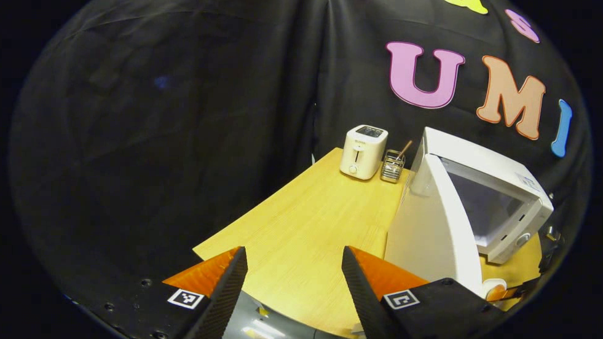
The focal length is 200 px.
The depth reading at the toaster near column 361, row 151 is 60.9 cm.
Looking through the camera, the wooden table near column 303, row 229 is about 42.9 cm away.
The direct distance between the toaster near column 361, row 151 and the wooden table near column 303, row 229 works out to 34.3 cm.
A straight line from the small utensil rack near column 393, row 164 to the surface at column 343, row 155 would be 19.9 cm long.
